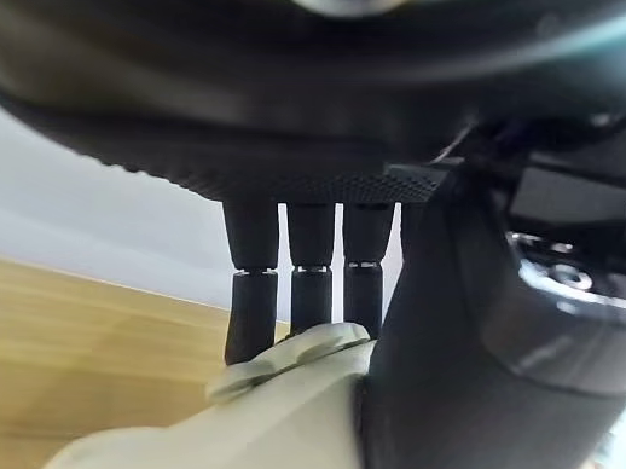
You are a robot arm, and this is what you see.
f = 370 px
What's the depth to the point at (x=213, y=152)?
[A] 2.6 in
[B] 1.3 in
[A]
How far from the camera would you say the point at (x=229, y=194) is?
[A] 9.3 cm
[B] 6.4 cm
[A]
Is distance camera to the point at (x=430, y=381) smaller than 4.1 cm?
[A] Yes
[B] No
[B]
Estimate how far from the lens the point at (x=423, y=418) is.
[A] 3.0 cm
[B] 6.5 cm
[B]
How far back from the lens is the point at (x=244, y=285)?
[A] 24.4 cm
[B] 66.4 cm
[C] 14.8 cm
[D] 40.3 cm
[C]
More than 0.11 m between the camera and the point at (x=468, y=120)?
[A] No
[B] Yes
[A]
